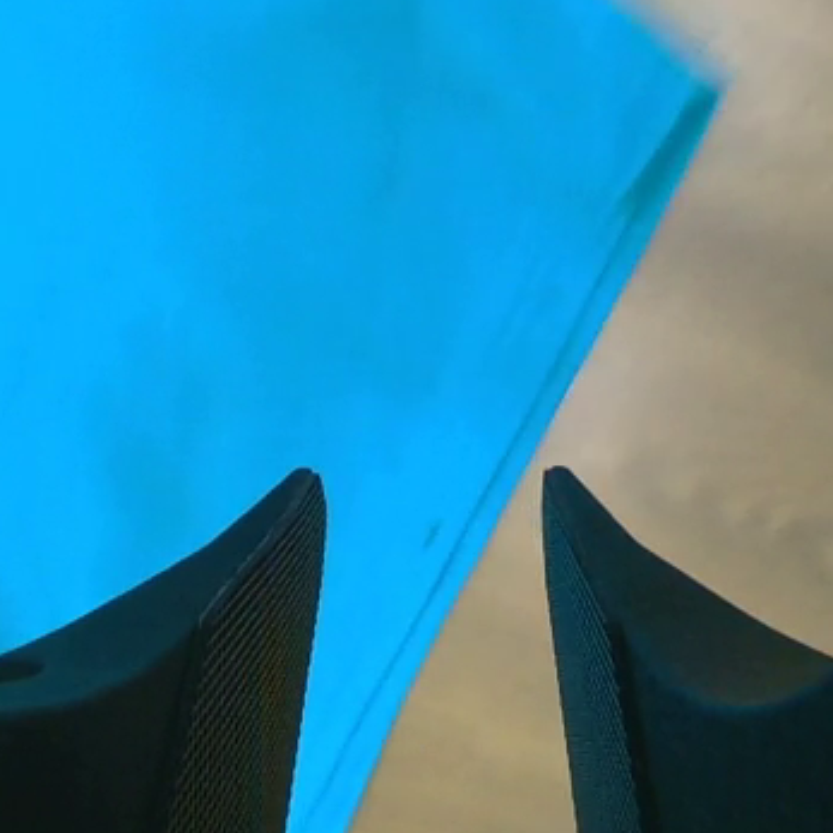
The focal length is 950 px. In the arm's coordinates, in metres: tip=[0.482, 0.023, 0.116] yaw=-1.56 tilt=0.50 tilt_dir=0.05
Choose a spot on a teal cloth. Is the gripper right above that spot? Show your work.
Teal cloth: pixel (157, 157)
Spot straight below the gripper: (453, 306)
Gap right in the picture ≈ -0.070 m
Gap up in the picture ≈ 0.038 m
Picture right, in the arm's axes = (cos(yaw), sin(yaw)) = (cos(-1.56), sin(-1.56)) = (0.011, -1.000)
Picture up, in the arm's axes = (-sin(yaw), cos(yaw)) = (1.000, 0.011)
Move = gap right × picture right + gap up × picture up = -0.070 × (0.011, -1.000) + 0.038 × (1.000, 0.011) = (0.037, 0.070) m
Goal = tip + move = (0.482, 0.023) + (0.037, 0.070) = (0.519, 0.093) m
Distance to move = √(0.037² + 0.070²) = 0.079 m
Lined up (within 0.02 m)? 0.079 ≥ 0.02, so no
